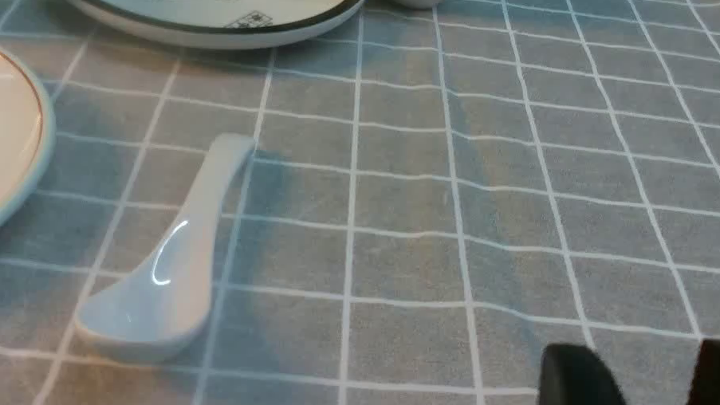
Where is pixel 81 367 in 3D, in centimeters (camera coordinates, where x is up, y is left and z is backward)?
(-5.6, 9.5, -25.0)

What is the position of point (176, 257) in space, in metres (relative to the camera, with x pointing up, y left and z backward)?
(-0.021, 0.069, -0.276)

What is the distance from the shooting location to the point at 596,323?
0.29m

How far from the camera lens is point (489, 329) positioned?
284 millimetres

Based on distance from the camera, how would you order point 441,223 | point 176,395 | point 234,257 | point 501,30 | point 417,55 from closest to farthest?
point 176,395 → point 234,257 → point 441,223 → point 417,55 → point 501,30

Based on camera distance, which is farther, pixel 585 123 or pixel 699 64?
pixel 699 64

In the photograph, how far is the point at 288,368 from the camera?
10.19 inches

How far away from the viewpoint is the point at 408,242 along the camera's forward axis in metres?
0.31

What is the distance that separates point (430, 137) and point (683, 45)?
233 mm

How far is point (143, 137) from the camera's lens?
344mm

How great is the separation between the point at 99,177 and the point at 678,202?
27.7 centimetres

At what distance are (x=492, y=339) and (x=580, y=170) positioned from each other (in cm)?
13.1

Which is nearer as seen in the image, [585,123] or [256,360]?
[256,360]

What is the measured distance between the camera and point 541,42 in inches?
18.46

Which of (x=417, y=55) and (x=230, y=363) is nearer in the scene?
(x=230, y=363)

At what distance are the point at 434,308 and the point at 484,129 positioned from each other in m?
0.13

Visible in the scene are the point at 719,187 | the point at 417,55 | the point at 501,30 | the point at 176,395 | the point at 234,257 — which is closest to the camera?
the point at 176,395

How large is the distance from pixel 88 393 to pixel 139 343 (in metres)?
0.03

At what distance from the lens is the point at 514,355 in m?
0.28

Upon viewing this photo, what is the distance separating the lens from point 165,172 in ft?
1.08

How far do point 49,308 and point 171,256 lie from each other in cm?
4.6

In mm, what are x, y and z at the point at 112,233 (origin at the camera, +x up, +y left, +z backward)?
(-13, 100, -296)

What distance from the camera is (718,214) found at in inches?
14.10
